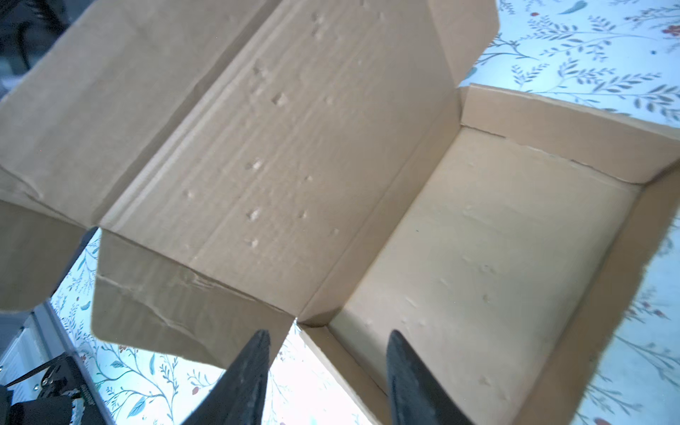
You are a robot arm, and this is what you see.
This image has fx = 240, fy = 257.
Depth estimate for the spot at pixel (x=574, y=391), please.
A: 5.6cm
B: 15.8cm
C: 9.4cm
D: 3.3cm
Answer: B
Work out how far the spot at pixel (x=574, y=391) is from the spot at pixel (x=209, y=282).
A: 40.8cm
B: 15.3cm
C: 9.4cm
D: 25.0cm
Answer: D
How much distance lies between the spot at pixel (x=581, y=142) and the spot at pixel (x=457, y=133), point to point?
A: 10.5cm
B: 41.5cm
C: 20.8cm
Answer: A
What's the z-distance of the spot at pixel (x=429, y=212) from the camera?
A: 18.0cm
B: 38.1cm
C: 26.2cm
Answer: C
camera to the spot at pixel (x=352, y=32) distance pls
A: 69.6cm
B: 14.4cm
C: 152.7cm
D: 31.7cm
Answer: B
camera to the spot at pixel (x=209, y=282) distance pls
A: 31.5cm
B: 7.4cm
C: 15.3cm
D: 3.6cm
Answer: C
